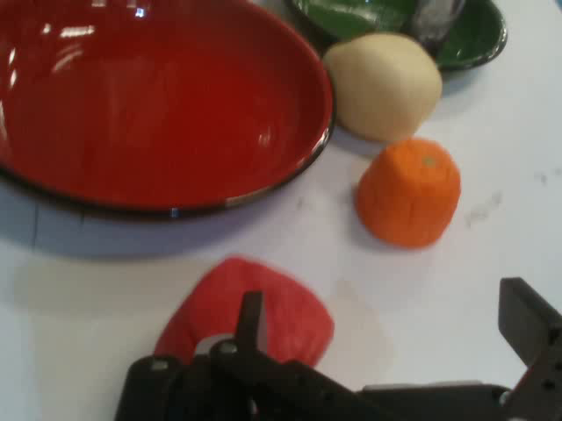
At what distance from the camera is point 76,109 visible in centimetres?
35.1

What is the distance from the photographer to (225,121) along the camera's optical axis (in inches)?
14.80

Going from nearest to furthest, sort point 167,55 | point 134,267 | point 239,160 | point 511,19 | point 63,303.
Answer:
point 63,303 < point 134,267 < point 239,160 < point 167,55 < point 511,19

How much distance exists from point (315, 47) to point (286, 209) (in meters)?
0.182

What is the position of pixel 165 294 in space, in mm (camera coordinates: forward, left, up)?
(282, 62, -45)

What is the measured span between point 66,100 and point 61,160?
0.184 feet

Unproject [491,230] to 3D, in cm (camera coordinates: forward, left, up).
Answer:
(36.7, -14.4, -1.4)

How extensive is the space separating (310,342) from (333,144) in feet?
0.616

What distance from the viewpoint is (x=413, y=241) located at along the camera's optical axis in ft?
1.078

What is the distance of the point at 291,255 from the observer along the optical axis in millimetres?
316

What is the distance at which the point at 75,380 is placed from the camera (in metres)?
0.244

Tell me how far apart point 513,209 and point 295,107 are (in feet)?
0.568

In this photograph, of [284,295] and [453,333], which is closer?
[284,295]

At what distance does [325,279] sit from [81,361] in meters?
0.137

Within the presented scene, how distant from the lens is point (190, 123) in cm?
36.7

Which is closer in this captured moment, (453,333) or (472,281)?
(453,333)

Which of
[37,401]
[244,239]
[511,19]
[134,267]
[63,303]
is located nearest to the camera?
[37,401]

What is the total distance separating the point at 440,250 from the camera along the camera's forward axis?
1.132ft

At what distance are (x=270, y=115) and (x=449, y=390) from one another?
0.297 m

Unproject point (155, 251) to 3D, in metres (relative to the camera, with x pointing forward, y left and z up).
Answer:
(0.298, 0.071, -0.023)

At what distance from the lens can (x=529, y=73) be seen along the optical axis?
52.1 centimetres

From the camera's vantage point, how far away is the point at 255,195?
0.283 meters
